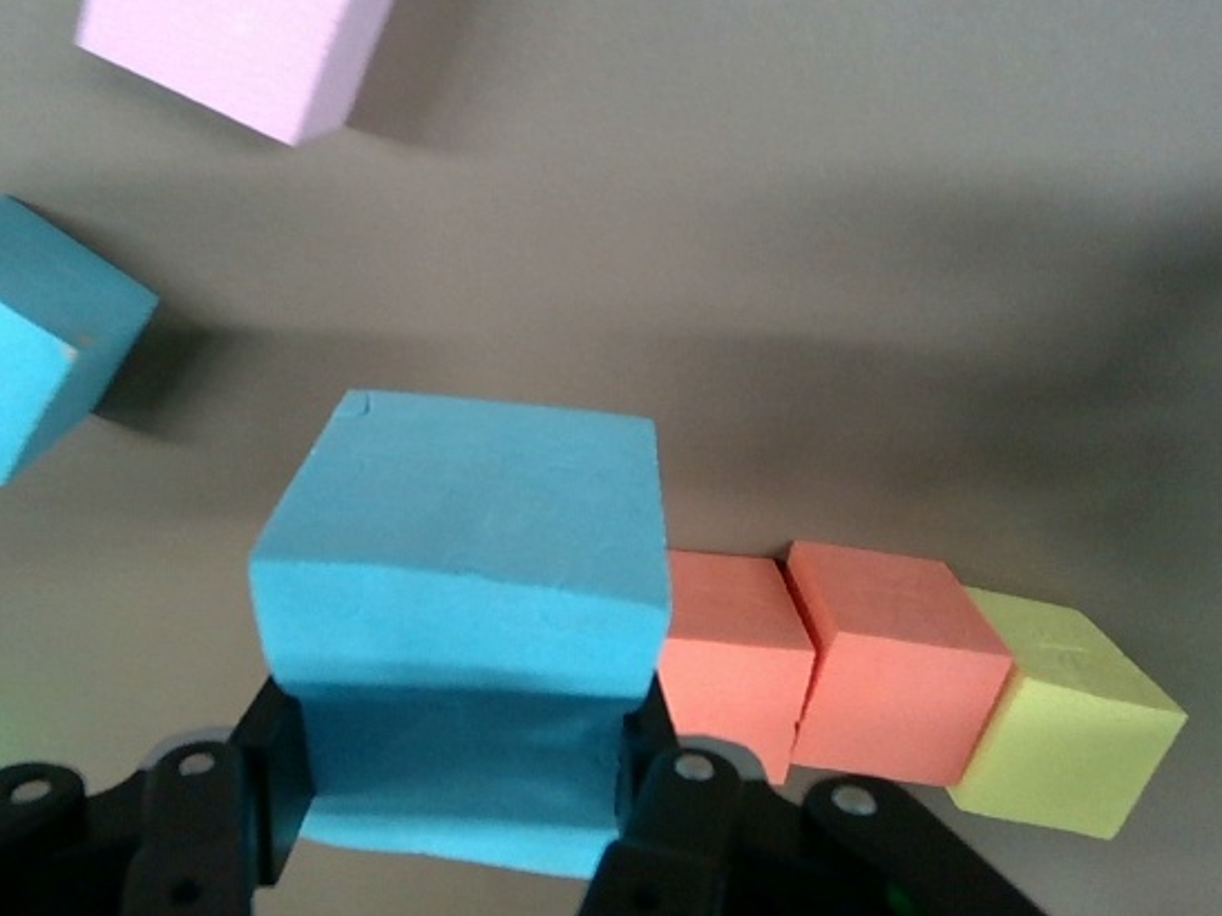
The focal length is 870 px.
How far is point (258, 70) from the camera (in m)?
0.221
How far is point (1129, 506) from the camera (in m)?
0.331
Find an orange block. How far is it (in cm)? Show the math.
Position in the image: (910, 671)
Edge pixels: (819, 656), (1004, 683)
Apparent size = √((1004 - 819)² + (683 - 656)²) = 187 px
True size ≈ 6.5 cm
Depth = focal length · true size / apparent size = 870 · 6.5 / 187 = 30.2 cm
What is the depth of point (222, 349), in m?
0.317
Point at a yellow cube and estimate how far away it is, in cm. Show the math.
Position in the image: (1075, 742)
Edge pixels: (1044, 824), (1085, 618)
Apparent size = √((1085 - 1044)² + (824 - 618)²) = 210 px
True size ≈ 7.9 cm
Depth = focal length · true size / apparent size = 870 · 7.9 / 210 = 32.7 cm
